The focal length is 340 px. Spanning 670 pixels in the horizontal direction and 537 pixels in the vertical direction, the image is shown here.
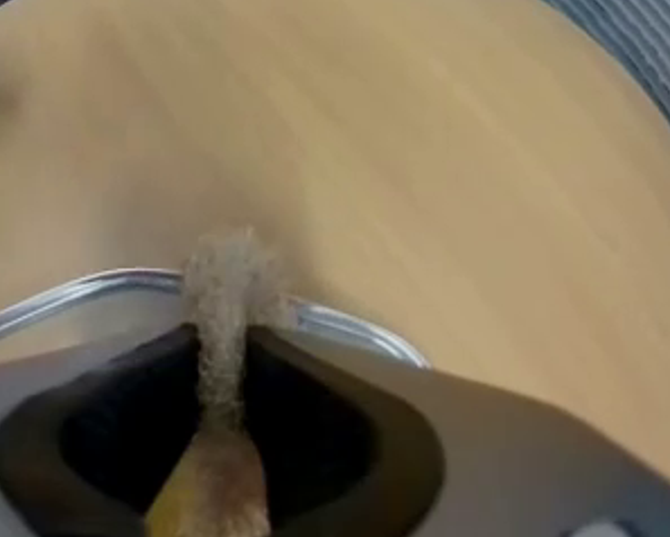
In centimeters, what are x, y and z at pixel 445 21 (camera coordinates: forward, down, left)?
(27.6, -22.2, -12.1)

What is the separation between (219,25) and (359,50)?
0.106 metres

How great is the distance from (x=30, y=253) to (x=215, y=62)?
0.517 ft

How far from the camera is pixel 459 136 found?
9.08 inches

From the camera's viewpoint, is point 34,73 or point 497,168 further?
point 497,168

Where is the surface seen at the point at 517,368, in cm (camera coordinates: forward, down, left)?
(20.1, 6.0, -10.4)

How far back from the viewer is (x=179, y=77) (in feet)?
0.544

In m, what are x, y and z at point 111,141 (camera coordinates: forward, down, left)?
(0.144, -0.062, 0.116)

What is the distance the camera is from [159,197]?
149mm

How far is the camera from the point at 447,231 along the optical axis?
0.205 metres

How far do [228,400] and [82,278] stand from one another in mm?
85

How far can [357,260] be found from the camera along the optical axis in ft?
0.590

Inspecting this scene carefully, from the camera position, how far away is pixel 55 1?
0.141m

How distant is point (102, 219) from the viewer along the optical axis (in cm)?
13.6

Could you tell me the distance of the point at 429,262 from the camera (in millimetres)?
195

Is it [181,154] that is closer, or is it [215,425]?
[215,425]

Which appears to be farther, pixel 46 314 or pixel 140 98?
pixel 140 98

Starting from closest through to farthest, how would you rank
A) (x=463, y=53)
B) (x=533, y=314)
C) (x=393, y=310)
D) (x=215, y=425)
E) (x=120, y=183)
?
1. (x=215, y=425)
2. (x=120, y=183)
3. (x=393, y=310)
4. (x=533, y=314)
5. (x=463, y=53)

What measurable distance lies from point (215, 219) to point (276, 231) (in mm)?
31

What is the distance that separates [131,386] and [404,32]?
0.996 ft

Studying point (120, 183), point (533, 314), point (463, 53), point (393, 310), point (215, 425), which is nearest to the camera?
point (215, 425)

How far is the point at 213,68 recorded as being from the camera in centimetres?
17.5

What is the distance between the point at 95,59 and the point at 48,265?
0.135m
